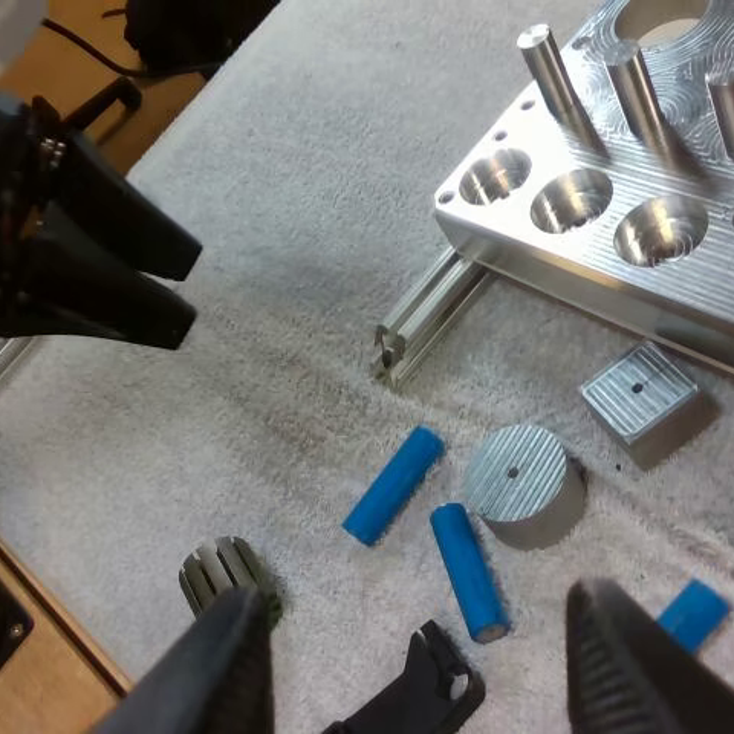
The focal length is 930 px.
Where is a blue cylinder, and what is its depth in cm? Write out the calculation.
Pixel: (471, 580)
Endpoints: (444, 505), (493, 640)
Size in the image = √((493 − 444)² + (640 − 505)²) = 144 px
Actual size ≈ 6.6 cm
Distance from the camera = focal length × actual size ÷ size in the image = 930 × 6.6 ÷ 144 = 42.6 cm
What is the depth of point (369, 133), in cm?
66.3
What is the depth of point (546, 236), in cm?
44.5
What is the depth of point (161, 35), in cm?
212.9
